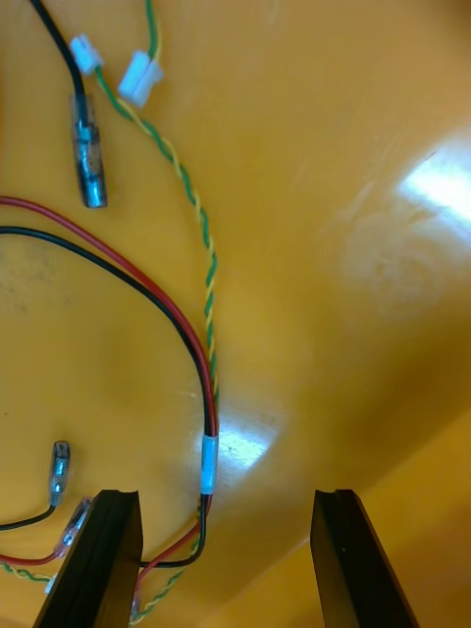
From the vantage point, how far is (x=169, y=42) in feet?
0.248

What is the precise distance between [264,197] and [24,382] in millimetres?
85

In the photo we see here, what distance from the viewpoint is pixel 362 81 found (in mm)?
78

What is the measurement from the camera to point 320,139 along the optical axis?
0.273ft

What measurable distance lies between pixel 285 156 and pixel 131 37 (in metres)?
0.038

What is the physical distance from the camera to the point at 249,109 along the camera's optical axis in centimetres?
8.1

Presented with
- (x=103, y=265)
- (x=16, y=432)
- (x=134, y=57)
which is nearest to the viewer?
(x=134, y=57)

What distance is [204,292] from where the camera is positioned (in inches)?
3.90

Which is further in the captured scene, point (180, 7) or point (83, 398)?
point (83, 398)

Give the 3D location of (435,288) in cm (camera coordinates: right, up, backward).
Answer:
(5.3, 0.6, -9.8)

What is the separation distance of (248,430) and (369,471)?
0.044m

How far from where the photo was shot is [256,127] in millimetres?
82

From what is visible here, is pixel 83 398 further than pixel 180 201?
Yes

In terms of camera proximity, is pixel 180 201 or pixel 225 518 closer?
pixel 180 201

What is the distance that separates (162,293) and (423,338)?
0.233 feet

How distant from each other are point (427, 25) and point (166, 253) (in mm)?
71

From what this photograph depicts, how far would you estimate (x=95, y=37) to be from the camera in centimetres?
7.5

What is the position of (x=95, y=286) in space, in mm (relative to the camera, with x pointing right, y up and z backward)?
(-33, 7, -98)

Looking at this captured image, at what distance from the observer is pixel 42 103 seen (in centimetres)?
8.0

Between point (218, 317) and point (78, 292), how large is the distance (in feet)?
0.120

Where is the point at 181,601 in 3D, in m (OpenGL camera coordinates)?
(-0.019, -0.121, -0.161)

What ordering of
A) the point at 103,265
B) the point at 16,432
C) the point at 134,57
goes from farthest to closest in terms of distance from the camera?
the point at 16,432 > the point at 103,265 > the point at 134,57

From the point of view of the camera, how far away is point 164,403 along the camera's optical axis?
115mm
